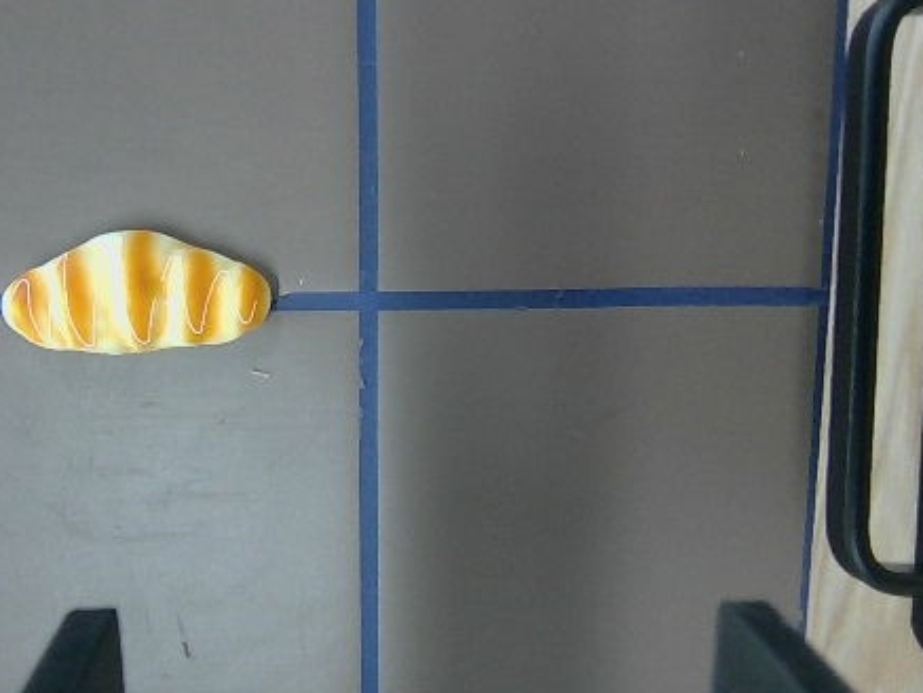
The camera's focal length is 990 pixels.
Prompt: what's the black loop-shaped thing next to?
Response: it's next to the grey surface, along its right edge by the pale wood.

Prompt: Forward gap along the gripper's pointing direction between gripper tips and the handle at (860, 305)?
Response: 20.8 centimeters

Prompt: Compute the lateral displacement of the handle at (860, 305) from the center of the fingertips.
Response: right by 16.8 centimeters

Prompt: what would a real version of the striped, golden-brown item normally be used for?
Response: it looks like a bread roll or pastry, which is normally eaten as food.

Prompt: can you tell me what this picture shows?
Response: a toy-like striped bread roll sits on a grey surface marked with blue tape lines, with a black handle-like loop over pale wood on the right and dark gripper tips at the bottom.

